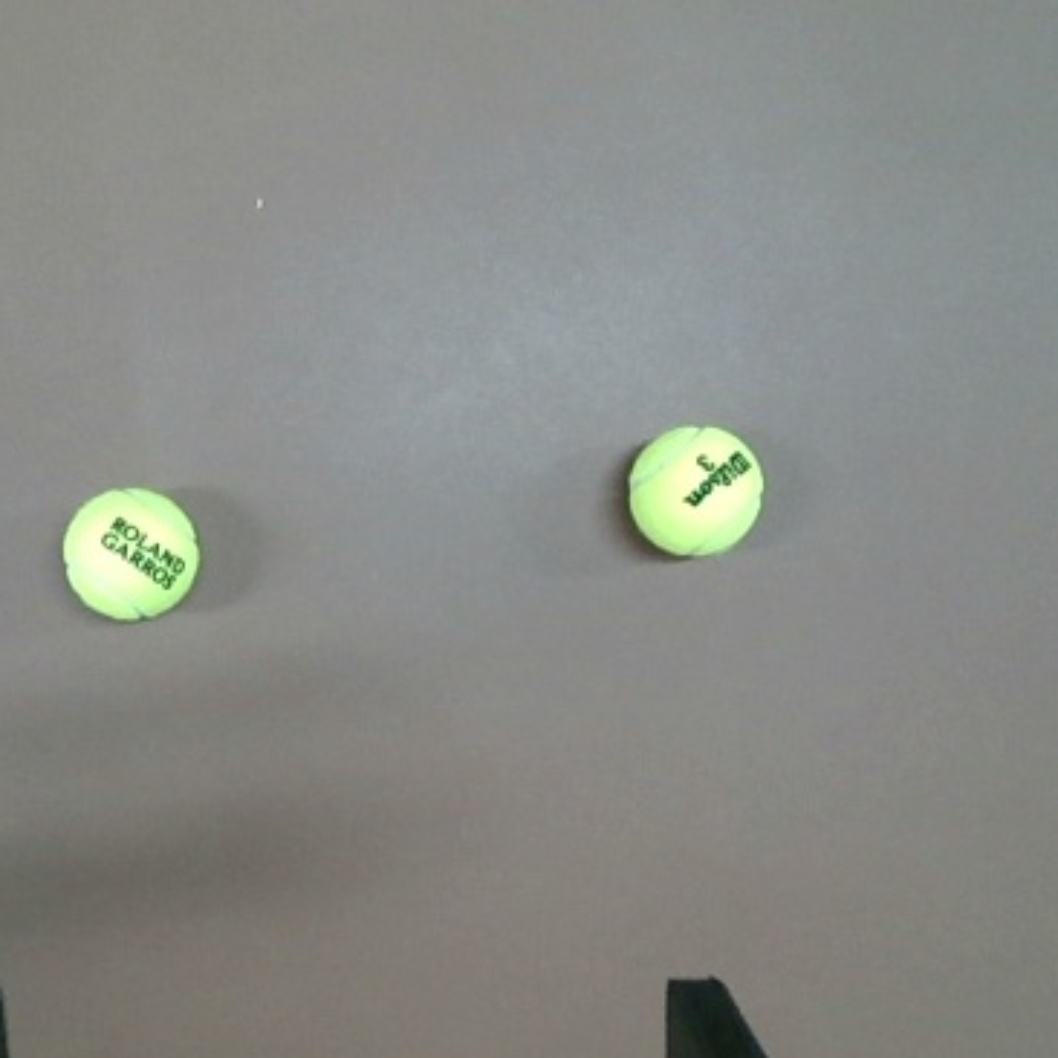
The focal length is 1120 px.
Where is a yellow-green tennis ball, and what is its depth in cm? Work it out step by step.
Location: (131, 544)
Endpoints: (68, 567), (199, 541)
Apparent size = √((199 - 68)² + (567 - 541)²) = 134 px
True size ≈ 6.6 cm
Depth = focal length · true size / apparent size = 1120 · 6.6 / 134 = 55.2 cm
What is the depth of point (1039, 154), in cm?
61.1
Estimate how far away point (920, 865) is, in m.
0.647
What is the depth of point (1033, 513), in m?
0.630
